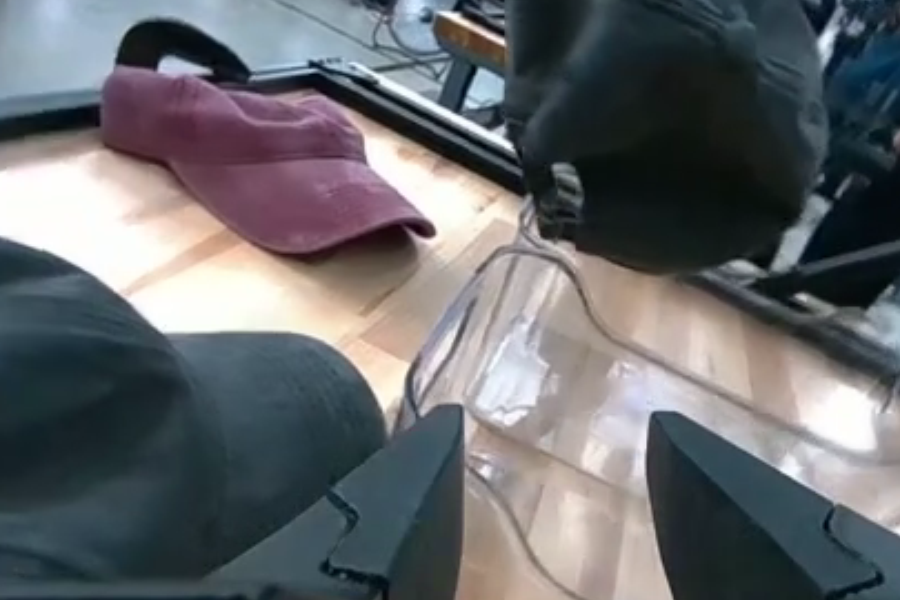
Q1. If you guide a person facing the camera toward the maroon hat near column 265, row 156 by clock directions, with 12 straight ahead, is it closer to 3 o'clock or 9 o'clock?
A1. 3 o'clock

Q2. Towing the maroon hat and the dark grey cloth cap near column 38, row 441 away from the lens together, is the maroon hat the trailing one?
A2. no

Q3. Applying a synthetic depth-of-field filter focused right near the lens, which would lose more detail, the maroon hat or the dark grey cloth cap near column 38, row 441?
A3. the maroon hat

